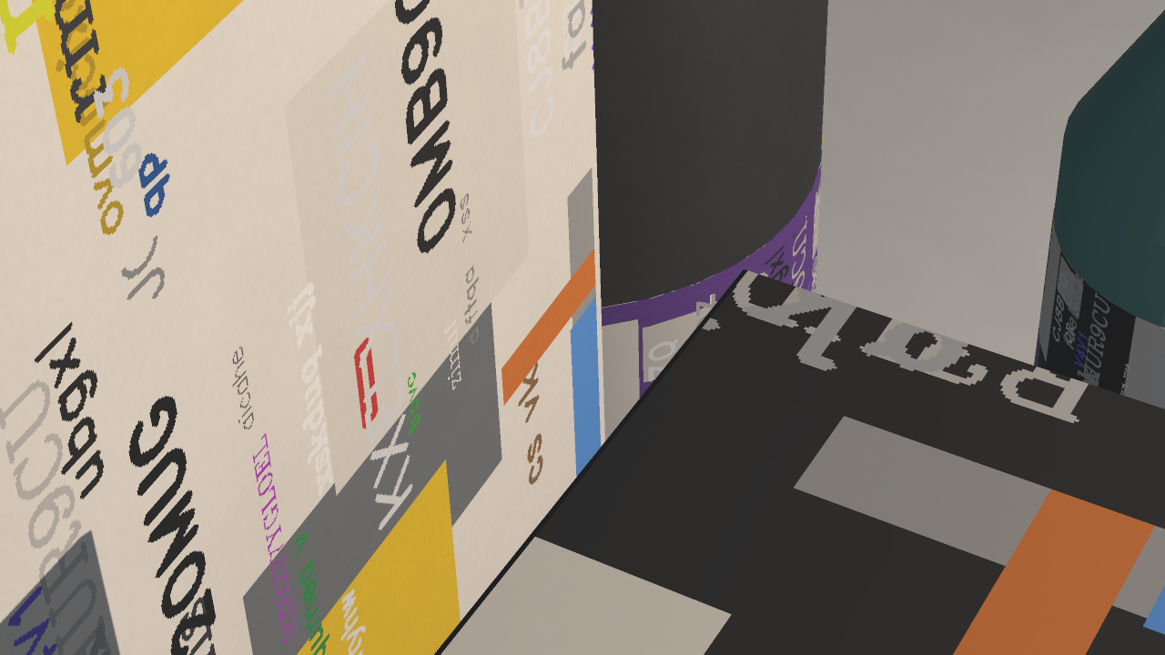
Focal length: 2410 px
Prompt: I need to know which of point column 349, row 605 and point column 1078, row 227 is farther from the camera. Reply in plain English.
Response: Point column 1078, row 227 is further.

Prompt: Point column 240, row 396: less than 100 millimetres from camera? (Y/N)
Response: N

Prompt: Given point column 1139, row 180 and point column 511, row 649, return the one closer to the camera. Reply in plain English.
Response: Point column 511, row 649, by the look of it.

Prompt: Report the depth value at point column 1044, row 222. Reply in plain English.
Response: 629 millimetres or so.

